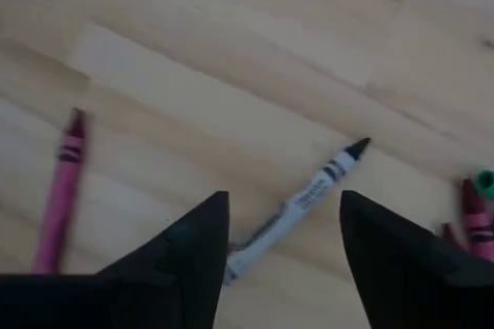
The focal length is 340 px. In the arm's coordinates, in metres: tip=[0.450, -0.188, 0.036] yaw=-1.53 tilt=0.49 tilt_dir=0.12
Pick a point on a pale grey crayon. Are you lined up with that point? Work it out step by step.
Pale grey crayon: pixel (296, 208)
Spot straight below the gripper: (283, 198)
Offset right in the picture ≈ 0.005 m
Offset up in the picture ≈ -0.004 m
Picture right, in the arm's axes = (cos(yaw), sin(yaw)) = (cos(-1.53), sin(-1.53)) = (0.041, -0.999)
Picture up, in the arm's axes = (-sin(yaw), cos(yaw)) = (0.999, 0.041)
Move = offset right × picture right + offset up × picture up = 0.005 × (0.041, -0.999) + (-0.004) × (0.999, 0.041) = (-0.004, -0.005) m
Target = tip + move = (0.450, -0.188) + (-0.004, -0.005) = (0.446, -0.193) m
Length of the move = √((-0.004)² + (-0.005)²) = 0.006 m
Lined up (within 0.02 m)? 0.006 < 0.02, so yes
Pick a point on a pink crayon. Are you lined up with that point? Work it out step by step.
Pink crayon: pixel (59, 196)
Spot straight below the gripper: (283, 198)
Offset right in the picture ≈ -0.096 m
Offset up in the picture ≈ 0.000 m
Picture right, in the arm's axes = (cos(yaw), sin(yaw)) = (cos(-1.53), sin(-1.53)) = (0.041, -0.999)
Picture up, in the arm's axes = (-sin(yaw), cos(yaw)) = (0.999, 0.041)
Move = offset right × picture right + offset up × picture up = -0.096 × (0.041, -0.999) + 0.000 × (0.999, 0.041) = (-0.004, 0.096) m
Target = tip + move = (0.450, -0.188) + (-0.004, 0.096) = (0.446, -0.092) m
Length of the move = √((-0.004)² + 0.096²) = 0.096 m
Lined up (within 0.02 m)? 0.096 ≥ 0.02, so no
